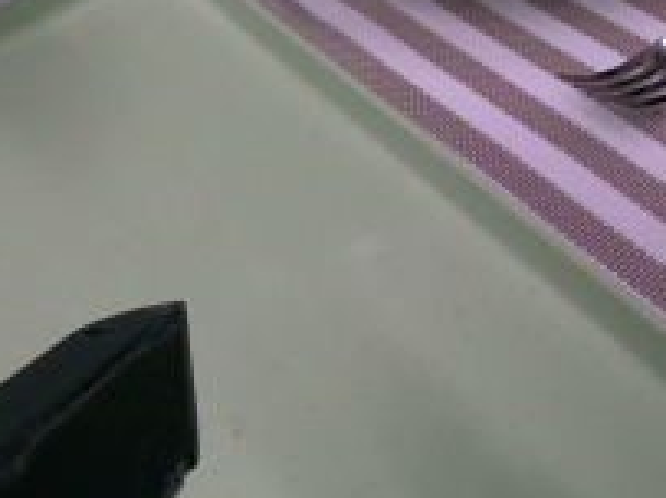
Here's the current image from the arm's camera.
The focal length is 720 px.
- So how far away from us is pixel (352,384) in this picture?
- approximately 18.1 cm
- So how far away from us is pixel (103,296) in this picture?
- approximately 22.0 cm
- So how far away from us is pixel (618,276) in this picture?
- approximately 18.0 cm
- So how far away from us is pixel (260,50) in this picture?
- approximately 26.7 cm
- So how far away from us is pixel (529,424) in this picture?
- approximately 16.2 cm
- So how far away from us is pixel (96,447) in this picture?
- approximately 7.3 cm
